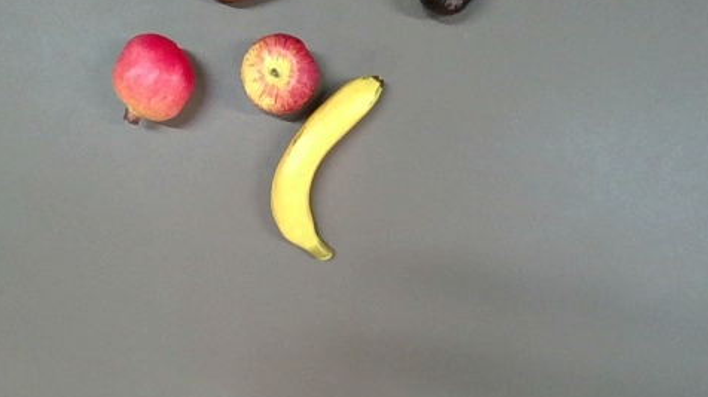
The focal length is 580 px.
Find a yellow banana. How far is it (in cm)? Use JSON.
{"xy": [298, 170], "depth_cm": 57.1}
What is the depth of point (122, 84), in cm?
53.2
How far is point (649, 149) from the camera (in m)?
0.591
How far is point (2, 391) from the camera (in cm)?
66.7
